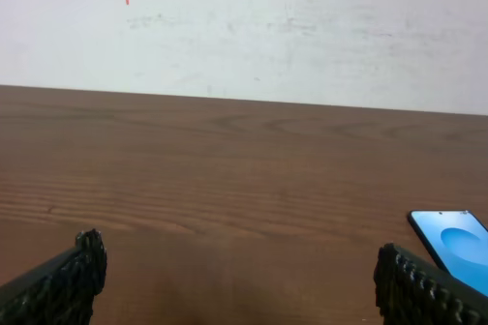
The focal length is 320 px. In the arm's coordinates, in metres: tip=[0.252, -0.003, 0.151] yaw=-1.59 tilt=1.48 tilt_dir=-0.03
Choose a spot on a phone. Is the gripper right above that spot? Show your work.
Phone: at (467, 252)
Spot straight below the gripper: below the image
Error right in the image ≈ 0.235 m
Error up in the image ≈ 0.148 m
Image right, in the arm's axes = (cos(yaw), sin(yaw)) = (cos(-1.59), sin(-1.59)) = (-0.019, -1.000)
Image up, in the arm's axes = (-sin(yaw), cos(yaw)) = (1.000, -0.019)
Move = error right × image right + error up × image up = 0.235 × (-0.019, -1.000) + 0.148 × (1.000, -0.019) = (0.144, -0.238) m
Goal = tip + move = (0.252, -0.003) + (0.144, -0.238) = (0.396, -0.241) m
Length of the move = √(0.144² + (-0.238)²) = 0.278 m
Lined up (within 0.02 m)? 0.278 ≥ 0.02, so no
